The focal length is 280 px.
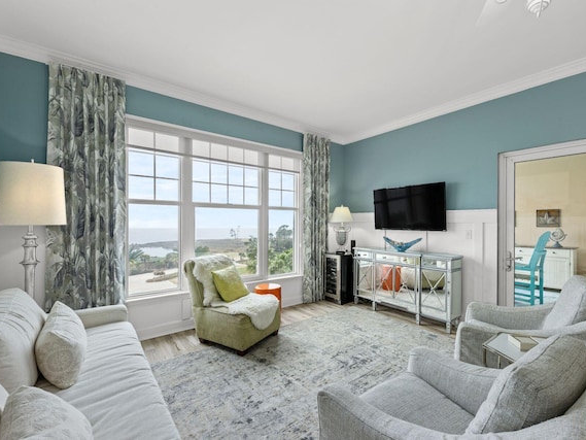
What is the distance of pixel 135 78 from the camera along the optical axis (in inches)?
120

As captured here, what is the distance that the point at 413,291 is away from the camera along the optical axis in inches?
142

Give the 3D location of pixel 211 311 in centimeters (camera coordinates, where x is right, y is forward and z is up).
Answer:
(-82, 288, -93)

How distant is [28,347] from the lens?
4.84 ft

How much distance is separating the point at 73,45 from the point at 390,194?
13.1 ft

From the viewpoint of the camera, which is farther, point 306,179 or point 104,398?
point 306,179

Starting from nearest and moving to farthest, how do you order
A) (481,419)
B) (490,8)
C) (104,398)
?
(481,419)
(104,398)
(490,8)

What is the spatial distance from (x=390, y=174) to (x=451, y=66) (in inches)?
71.8

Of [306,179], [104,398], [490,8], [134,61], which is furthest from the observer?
[306,179]

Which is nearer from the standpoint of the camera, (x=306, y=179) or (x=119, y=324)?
(x=119, y=324)

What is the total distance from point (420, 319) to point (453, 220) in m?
1.37

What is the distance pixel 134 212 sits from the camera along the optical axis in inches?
127

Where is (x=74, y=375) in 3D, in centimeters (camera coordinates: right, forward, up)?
(-115, 152, -82)

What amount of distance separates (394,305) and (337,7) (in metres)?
3.46

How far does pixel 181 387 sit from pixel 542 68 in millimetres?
4396

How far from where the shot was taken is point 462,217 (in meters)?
3.50

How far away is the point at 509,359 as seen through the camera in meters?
1.40

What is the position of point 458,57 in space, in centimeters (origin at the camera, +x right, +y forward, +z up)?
(154, 257, 151)

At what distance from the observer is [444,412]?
1.24m

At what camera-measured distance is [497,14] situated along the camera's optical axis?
2022mm

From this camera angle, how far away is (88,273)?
2.77 meters

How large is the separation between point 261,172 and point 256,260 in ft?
4.23

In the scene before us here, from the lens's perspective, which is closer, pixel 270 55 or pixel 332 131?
pixel 270 55
